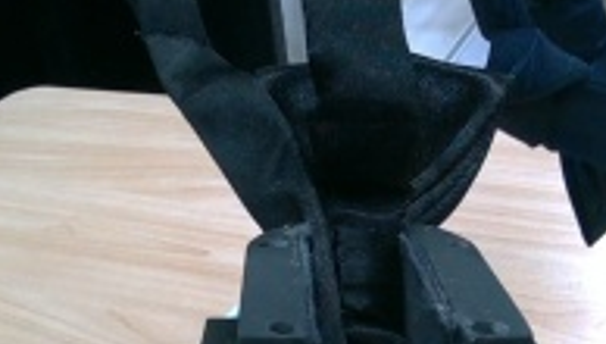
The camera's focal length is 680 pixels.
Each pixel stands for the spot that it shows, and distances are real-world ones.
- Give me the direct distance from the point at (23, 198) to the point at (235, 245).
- 16.6 cm
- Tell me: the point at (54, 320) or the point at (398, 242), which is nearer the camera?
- the point at (398, 242)
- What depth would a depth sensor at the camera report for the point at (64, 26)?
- 142.4 cm
